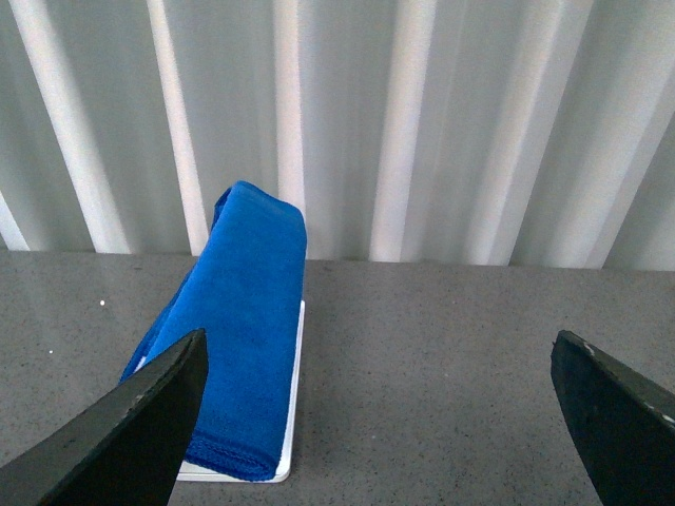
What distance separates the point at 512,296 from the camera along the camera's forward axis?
61.9cm

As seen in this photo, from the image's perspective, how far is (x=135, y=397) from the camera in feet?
0.242

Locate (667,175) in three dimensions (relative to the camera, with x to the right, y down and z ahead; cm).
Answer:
(50.6, -12.8, 63.8)

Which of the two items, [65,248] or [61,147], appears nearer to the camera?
[61,147]

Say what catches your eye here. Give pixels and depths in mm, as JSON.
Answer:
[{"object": "towel", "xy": [237, 327], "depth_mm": 325}]

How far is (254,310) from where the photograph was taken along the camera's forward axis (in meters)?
0.345

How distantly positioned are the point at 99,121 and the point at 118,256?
209mm

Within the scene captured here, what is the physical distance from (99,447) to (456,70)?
58.7 cm

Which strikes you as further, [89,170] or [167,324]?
[89,170]

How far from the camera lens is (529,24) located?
20.27 inches

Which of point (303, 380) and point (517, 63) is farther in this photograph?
point (517, 63)

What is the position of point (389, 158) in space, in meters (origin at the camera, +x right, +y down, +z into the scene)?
(0.074, -0.141, 0.591)

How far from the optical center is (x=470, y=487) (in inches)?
14.33

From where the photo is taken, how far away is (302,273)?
0.424 m

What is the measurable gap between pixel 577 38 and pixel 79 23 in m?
0.611

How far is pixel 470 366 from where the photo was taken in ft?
1.609

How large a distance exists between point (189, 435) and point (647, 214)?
0.803m

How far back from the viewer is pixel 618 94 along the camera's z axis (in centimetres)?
55.5
